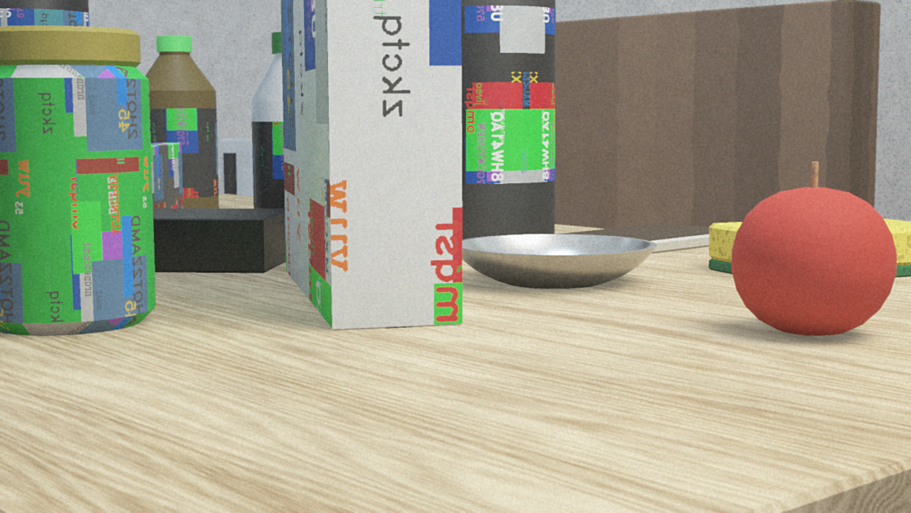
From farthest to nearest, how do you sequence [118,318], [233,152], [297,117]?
[233,152]
[297,117]
[118,318]

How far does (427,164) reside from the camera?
20.66 inches

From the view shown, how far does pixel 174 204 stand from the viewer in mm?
1020

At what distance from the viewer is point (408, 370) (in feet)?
1.46

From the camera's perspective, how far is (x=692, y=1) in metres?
3.92

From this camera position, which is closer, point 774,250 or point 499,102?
point 774,250

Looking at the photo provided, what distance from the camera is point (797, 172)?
2136mm

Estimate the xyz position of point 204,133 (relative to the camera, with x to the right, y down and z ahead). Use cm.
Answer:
(-21.3, -10.4, 109.8)

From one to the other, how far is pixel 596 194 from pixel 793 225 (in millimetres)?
2014

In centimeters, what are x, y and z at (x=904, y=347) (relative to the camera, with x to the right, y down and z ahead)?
(16.8, 3.4, 48.2)

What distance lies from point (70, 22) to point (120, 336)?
1.144ft

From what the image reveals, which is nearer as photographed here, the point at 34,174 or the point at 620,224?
the point at 34,174

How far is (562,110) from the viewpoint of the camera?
2.54m

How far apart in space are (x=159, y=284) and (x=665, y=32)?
179.5 centimetres

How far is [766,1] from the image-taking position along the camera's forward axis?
148.84 inches

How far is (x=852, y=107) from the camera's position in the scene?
2072 mm

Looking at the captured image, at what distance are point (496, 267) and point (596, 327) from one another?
0.11 m
